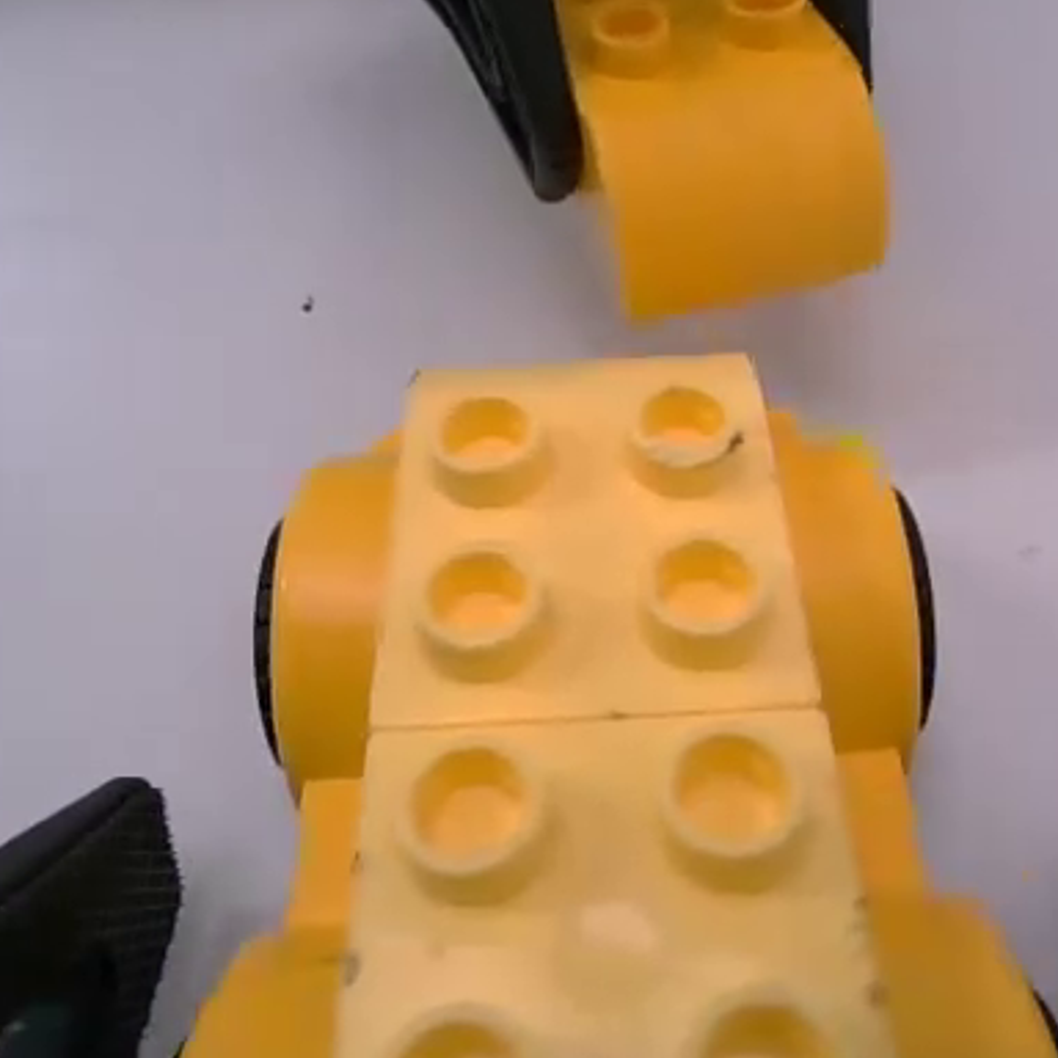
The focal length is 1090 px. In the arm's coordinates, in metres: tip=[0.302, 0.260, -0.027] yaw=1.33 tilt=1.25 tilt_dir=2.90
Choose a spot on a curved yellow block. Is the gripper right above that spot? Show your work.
Curved yellow block: at (731, 174)
Where the gripper would land: (631, 833)
Offset right in the picture ≈ 0.012 m
Offset up in the picture ≈ 0.062 m
Picture right, in the arm's axes = (cos(yaw), sin(yaw)) = (cos(1.33), sin(1.33)) = (0.238, 0.971)
Picture up, in the arm's axes = (-sin(yaw), cos(yaw)) = (-0.971, 0.238)
Move = offset right · picture right + offset up · picture up = 0.012 · (0.238, 0.971) + 0.062 · (-0.971, 0.238) = (-0.057, 0.026) m
Goal = tip + move = (0.302, 0.260) + (-0.057, 0.026) = (0.245, 0.286) m
Length of the move = √((-0.057)² + 0.026²) = 0.063 m
Lined up (within 0.02 m)? 0.063 ≥ 0.02, so no
